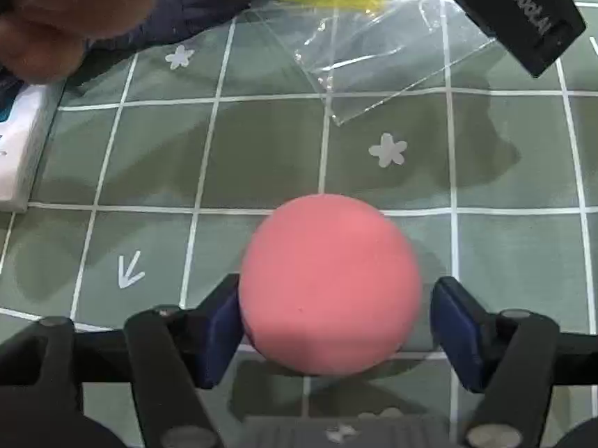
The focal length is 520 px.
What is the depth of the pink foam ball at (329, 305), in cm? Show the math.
True size: about 4.7 cm
Endpoints: (325, 376), (336, 195)
Apparent size = sqrt((336 - 325)^2 + (376 - 195)^2) = 181 px
Distance = focal length * true size / apparent size = 520 * 4.7 / 181 = 13.5 cm
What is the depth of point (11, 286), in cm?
18.2
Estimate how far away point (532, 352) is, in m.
0.09
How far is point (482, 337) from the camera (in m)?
0.10
